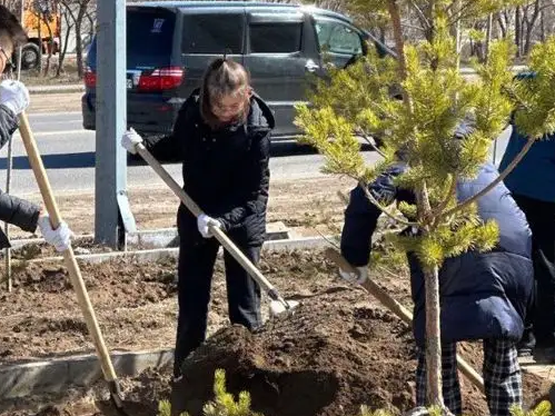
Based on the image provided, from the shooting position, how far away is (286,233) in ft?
34.8

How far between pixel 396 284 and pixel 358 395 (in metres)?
3.57

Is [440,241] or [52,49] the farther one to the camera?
[52,49]

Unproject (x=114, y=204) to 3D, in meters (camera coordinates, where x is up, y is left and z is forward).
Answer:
(0.03, 1.20, 10.13)

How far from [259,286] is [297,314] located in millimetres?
230

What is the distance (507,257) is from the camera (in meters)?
4.95

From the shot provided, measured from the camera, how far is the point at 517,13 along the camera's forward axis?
108ft

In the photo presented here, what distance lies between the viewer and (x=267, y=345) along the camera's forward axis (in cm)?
616

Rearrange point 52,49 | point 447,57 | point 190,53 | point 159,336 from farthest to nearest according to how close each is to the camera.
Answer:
1. point 52,49
2. point 190,53
3. point 159,336
4. point 447,57

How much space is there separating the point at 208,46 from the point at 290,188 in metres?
3.43

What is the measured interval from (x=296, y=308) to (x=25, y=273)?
291 centimetres

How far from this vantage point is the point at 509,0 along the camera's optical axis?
14.7ft

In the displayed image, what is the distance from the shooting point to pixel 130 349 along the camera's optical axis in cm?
769

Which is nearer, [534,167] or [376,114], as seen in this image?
[376,114]

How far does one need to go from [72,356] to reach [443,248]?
12.4 feet

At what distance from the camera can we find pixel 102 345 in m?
5.74

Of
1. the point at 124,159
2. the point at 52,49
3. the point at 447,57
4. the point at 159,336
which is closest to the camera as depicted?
the point at 447,57

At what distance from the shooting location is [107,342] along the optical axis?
793cm

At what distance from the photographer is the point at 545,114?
3849mm

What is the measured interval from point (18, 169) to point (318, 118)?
475 inches

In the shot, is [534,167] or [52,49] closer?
[534,167]

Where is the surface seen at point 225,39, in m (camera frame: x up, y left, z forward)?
(2.07, 0.64, 17.00)

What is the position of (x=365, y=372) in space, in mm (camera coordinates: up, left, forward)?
(-695, -372, 5871)
